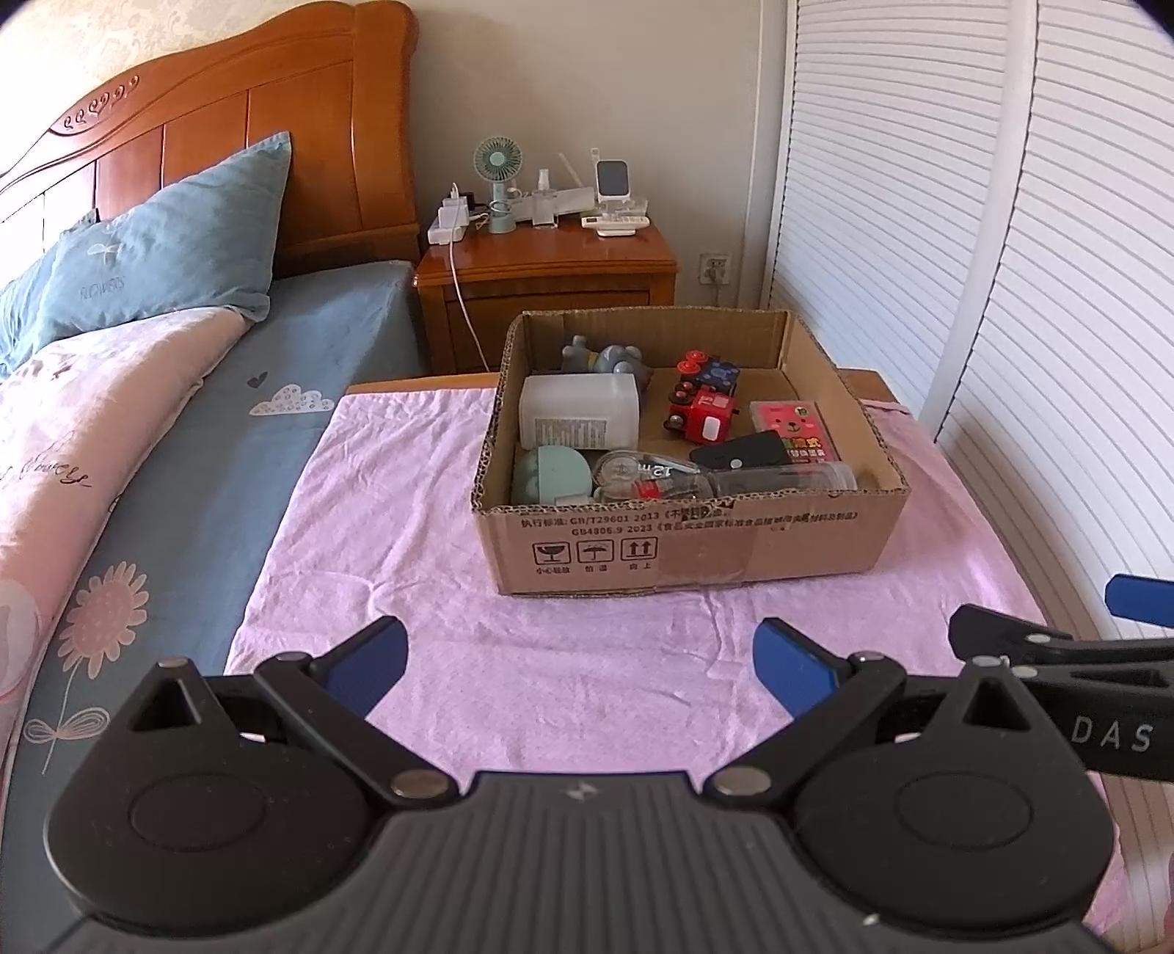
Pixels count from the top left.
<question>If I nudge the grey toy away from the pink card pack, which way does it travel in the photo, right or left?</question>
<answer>left</answer>
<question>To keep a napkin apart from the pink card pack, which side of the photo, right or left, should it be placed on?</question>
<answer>left</answer>
